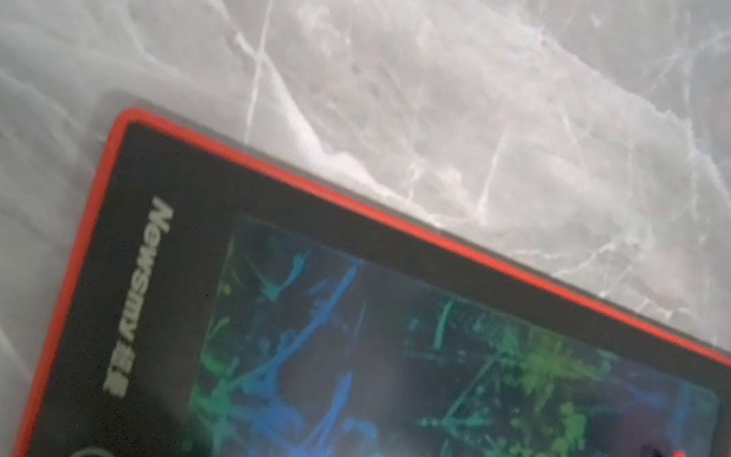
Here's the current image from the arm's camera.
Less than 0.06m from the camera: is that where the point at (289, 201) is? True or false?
false

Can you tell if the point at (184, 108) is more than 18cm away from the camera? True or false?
false

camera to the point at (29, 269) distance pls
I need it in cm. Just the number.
7

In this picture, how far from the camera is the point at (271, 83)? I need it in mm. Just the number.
102

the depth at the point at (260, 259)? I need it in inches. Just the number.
4

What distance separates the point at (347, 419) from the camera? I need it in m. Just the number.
0.10

